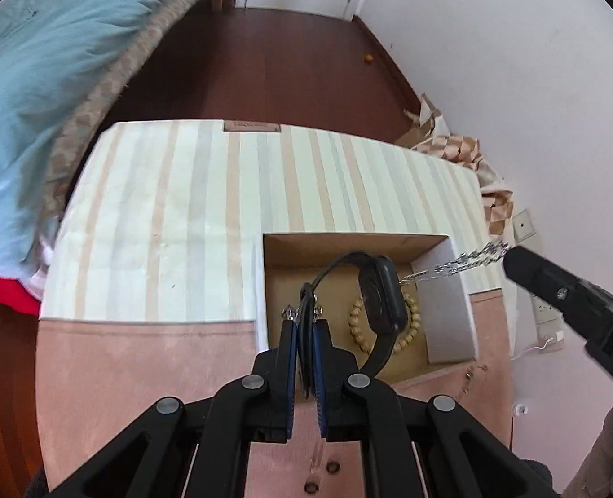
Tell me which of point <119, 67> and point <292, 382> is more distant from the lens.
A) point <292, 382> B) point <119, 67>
B
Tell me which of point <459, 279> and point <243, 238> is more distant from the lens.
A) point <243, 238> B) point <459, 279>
A
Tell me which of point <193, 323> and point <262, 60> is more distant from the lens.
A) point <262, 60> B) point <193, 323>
A
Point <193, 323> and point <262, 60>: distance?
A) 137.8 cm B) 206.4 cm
A
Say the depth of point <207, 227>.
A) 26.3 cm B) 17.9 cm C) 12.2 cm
A
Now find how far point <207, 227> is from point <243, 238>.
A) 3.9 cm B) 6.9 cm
A
